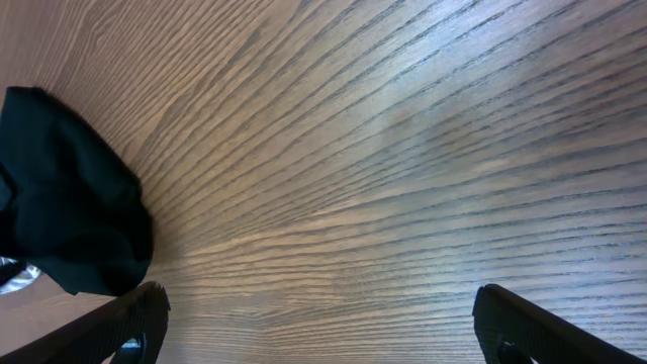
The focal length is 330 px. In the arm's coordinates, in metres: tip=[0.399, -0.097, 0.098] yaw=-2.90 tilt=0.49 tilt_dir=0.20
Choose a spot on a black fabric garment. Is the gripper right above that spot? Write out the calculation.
Black fabric garment: pixel (75, 217)
Spot straight below the gripper: (412, 176)
Error right in the picture ≈ -0.317 m
Error up in the picture ≈ -0.096 m
Picture right, in the arm's axes = (cos(yaw), sin(yaw)) = (cos(-2.90), sin(-2.90)) = (-0.971, -0.239)
Picture up, in the arm's axes = (-sin(yaw), cos(yaw)) = (0.239, -0.971)
Move = error right * picture right + error up * picture up = -0.317 * (-0.971, -0.239) + (-0.096) * (0.239, -0.971) = (0.285, 0.169) m
Goal = tip + move = (0.399, -0.097) + (0.285, 0.169) = (0.684, 0.072) m
Distance to move = sqrt(0.285^2 + 0.169^2) = 0.331 m
Lined up (within 0.02 m)? 0.331 >= 0.02, so no
